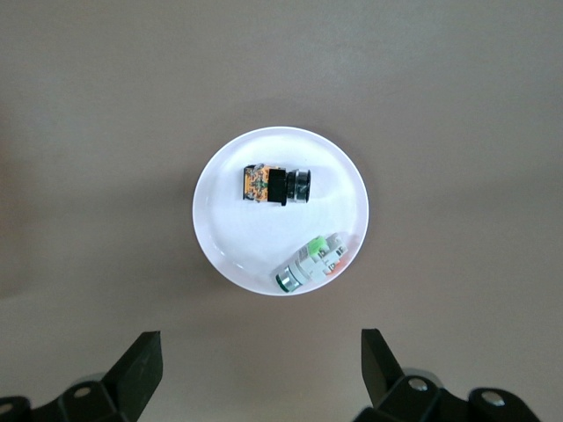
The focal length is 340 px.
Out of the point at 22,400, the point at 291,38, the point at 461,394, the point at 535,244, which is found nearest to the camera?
the point at 22,400

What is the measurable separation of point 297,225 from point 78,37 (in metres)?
0.287

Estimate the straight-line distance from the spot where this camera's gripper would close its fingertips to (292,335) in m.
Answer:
0.271

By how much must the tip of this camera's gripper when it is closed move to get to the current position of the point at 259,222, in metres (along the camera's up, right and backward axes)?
(0.048, -0.015, -0.211)

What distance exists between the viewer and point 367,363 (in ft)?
0.451

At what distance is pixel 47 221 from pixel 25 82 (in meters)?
0.146

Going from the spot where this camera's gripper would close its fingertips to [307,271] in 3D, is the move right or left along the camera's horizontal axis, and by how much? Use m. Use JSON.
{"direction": "right", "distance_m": 0.036}

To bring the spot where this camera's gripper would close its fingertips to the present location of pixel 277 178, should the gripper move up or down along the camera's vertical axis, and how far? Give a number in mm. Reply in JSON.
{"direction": "up", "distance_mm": 93}

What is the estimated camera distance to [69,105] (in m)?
0.345

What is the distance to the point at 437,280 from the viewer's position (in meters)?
0.397

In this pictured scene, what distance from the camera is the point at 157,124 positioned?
1.148ft

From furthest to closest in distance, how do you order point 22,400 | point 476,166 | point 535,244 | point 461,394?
point 461,394, point 535,244, point 476,166, point 22,400

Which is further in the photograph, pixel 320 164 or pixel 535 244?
pixel 535 244

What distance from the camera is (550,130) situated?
1.148 feet

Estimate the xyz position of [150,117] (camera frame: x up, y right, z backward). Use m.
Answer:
(0.098, -0.136, -0.348)

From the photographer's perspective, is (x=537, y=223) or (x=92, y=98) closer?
(x=92, y=98)

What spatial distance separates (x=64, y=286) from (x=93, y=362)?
0.359ft

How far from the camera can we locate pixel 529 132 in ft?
1.150

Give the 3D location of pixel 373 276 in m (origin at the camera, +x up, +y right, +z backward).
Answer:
(-0.075, 0.105, -0.396)

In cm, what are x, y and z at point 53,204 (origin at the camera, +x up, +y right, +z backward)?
(0.9, -25.5, -37.3)

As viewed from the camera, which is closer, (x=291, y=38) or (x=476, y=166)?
(x=291, y=38)

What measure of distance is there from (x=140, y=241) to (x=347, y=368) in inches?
11.76

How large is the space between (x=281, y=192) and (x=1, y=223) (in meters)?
0.320

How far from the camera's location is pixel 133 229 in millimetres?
381

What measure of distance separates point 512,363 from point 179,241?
442 millimetres

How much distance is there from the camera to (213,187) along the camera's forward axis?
1.180 feet

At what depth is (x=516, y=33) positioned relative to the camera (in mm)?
325
